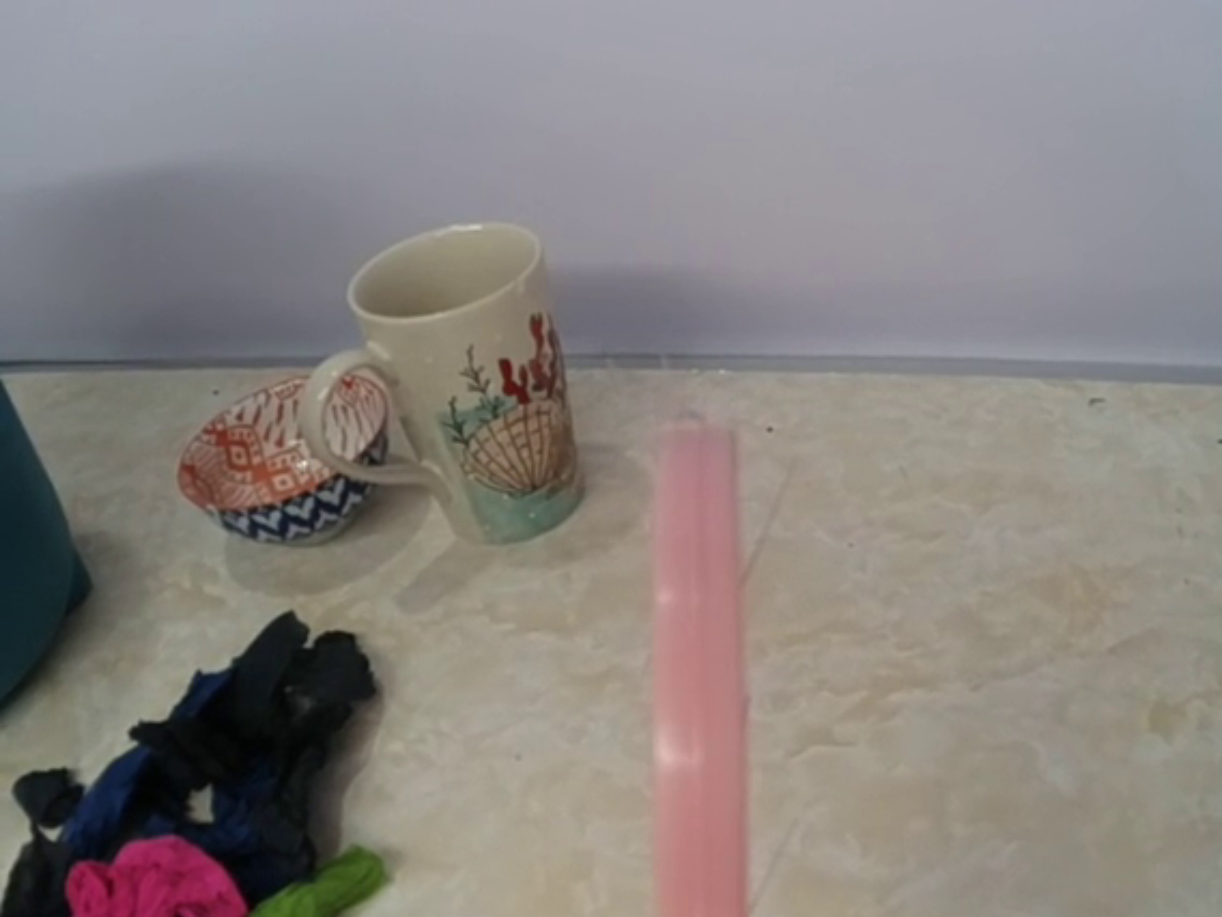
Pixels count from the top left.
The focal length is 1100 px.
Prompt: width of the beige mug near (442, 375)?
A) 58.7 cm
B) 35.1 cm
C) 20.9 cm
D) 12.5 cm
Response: D

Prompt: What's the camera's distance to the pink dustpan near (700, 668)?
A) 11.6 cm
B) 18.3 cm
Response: A

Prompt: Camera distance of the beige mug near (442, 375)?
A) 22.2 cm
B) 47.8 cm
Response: B

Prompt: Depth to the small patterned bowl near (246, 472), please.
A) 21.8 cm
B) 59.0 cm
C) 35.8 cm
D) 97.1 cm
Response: B

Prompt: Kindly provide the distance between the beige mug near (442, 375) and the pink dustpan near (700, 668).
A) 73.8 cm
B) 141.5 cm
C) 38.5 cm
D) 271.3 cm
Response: C

